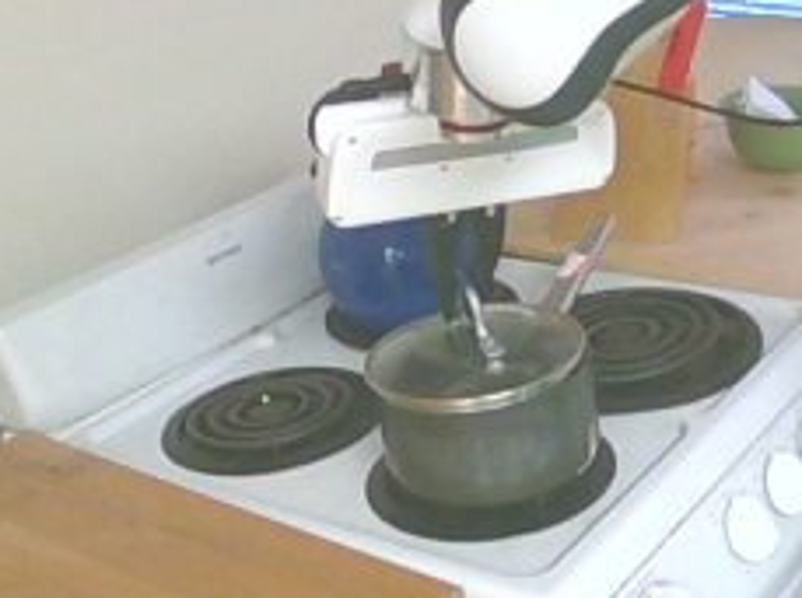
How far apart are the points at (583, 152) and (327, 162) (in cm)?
17.3
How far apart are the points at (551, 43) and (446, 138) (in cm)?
20.0
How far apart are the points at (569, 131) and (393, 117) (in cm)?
12.2
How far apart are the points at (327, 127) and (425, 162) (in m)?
0.067
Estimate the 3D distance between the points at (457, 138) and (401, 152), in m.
0.037
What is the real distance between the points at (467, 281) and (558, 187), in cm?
9.6
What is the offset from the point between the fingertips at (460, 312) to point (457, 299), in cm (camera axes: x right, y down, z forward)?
-0.2, -1.0, -2.2
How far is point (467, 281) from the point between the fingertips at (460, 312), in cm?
3.1
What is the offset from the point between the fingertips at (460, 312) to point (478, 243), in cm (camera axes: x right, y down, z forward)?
1.3, -4.8, -4.3
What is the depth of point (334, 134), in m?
0.866
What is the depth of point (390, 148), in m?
0.882
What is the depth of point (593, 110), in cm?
90.3
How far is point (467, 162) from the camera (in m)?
0.904
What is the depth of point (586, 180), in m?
0.942
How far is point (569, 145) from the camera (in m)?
0.922
